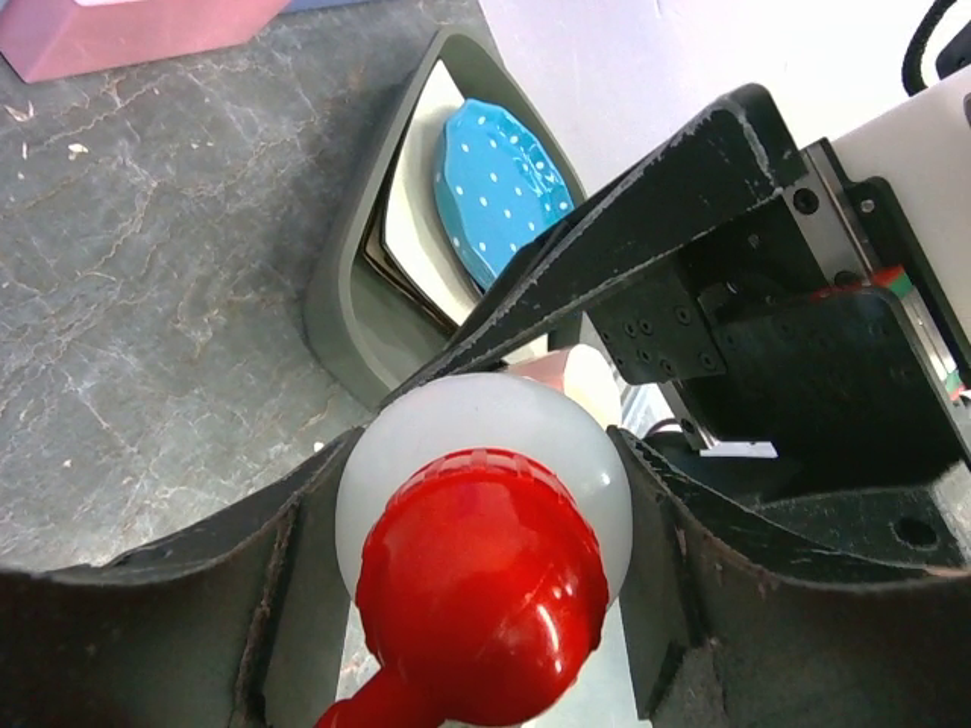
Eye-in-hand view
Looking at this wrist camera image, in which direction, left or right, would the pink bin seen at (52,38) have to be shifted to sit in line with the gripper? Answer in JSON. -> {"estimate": "right"}
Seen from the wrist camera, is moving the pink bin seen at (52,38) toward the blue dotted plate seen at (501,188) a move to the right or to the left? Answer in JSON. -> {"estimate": "right"}
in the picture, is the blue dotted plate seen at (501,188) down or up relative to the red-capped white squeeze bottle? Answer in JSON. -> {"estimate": "up"}
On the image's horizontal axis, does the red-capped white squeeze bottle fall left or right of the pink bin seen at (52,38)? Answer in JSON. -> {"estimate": "right"}
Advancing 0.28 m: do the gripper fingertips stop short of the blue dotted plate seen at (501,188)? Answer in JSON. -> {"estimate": true}
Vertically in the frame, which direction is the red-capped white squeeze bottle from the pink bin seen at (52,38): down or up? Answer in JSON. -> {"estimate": "down"}
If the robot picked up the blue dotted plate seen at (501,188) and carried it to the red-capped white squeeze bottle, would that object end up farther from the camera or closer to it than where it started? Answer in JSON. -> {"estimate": "closer"}
